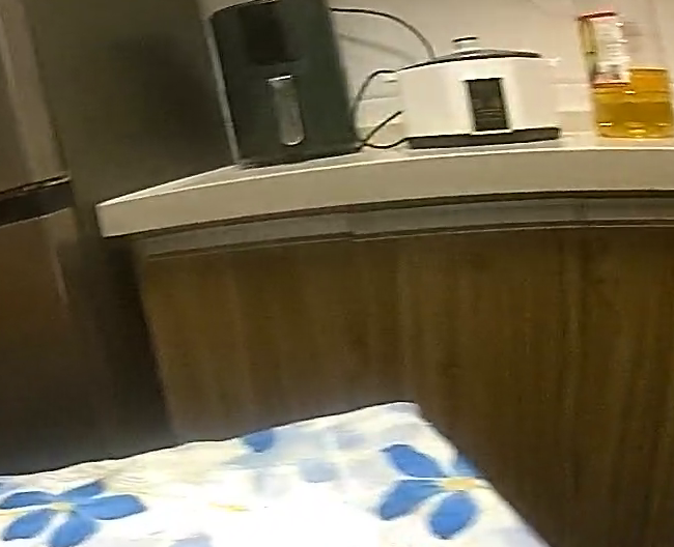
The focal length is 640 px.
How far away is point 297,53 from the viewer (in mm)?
1106

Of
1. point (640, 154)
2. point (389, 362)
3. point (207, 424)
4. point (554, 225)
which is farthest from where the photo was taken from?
point (207, 424)

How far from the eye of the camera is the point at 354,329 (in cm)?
84.9

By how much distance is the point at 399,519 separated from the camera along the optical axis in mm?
347

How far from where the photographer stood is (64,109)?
0.815 meters

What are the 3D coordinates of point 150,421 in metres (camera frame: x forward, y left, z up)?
(0.936, 0.284, -0.226)

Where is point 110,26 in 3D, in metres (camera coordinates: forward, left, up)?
(0.950, 0.338, 0.417)

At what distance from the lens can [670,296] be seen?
2.453ft

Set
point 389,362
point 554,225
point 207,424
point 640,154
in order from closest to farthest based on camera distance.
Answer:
point 640,154
point 554,225
point 389,362
point 207,424

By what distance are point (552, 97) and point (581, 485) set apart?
60.4 cm

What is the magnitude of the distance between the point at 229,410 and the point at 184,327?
0.463 feet

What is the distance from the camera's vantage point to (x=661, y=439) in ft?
2.593

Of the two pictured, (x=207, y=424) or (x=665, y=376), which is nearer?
(x=665, y=376)

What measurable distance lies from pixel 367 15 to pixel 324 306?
0.716 m

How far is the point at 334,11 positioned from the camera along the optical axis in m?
1.276

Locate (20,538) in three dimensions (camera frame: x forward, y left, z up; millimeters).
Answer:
(318, 182, -154)

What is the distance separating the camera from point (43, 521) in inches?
13.39

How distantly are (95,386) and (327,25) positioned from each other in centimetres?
77.3

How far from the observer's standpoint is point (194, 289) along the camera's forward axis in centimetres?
88.5

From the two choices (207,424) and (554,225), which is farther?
(207,424)

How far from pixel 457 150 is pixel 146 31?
0.606m

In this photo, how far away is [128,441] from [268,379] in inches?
8.88

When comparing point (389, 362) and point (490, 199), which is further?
point (389, 362)
